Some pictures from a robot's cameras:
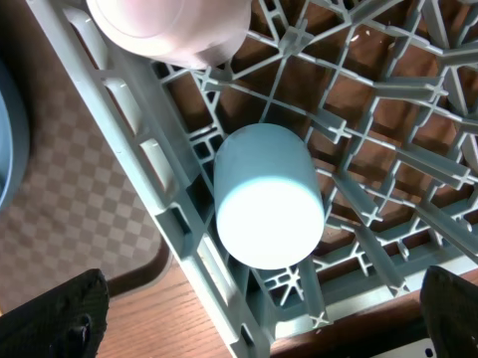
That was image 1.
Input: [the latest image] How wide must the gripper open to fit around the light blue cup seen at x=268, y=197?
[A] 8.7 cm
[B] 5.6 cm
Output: [B]
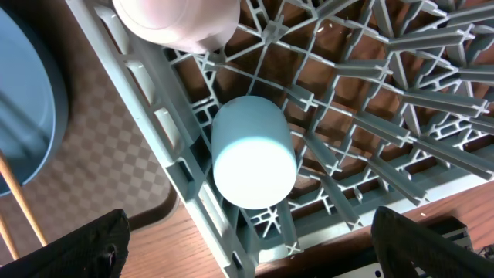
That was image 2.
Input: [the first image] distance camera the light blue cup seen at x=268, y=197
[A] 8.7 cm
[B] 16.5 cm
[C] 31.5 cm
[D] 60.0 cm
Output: [B]
